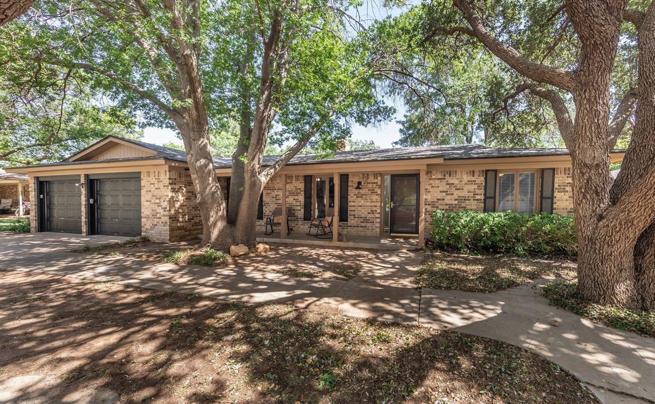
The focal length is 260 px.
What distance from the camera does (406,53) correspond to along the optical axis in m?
7.75

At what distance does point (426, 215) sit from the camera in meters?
9.02

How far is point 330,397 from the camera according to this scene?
86.2 inches

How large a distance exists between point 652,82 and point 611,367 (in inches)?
153

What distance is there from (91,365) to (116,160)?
9.33 m

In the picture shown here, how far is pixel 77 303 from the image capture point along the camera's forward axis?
160 inches

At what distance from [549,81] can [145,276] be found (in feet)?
27.2

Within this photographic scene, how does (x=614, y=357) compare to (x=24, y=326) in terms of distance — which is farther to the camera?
(x=24, y=326)

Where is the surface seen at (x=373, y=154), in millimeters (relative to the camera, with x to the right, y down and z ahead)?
(1718, -1758, 9812)

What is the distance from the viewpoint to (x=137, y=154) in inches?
407

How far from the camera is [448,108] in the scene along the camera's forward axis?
11742mm

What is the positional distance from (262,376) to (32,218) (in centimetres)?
1477

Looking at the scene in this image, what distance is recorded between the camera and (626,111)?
7.35 meters

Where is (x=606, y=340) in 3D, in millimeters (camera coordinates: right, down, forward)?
(3216, 1597, 3029)

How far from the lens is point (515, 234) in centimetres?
699

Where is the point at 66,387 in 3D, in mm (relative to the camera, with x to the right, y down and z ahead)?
(-2292, 1632, 2307)

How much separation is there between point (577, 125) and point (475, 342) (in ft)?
11.7

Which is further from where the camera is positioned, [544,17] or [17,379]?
[544,17]

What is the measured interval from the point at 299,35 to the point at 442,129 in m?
15.5

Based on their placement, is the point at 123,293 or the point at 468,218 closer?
the point at 123,293

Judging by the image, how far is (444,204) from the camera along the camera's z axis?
877cm

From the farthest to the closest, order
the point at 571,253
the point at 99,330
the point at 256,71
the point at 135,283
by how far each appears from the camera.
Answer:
the point at 256,71 > the point at 571,253 > the point at 135,283 > the point at 99,330

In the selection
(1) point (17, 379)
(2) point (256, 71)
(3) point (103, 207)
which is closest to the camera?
(1) point (17, 379)
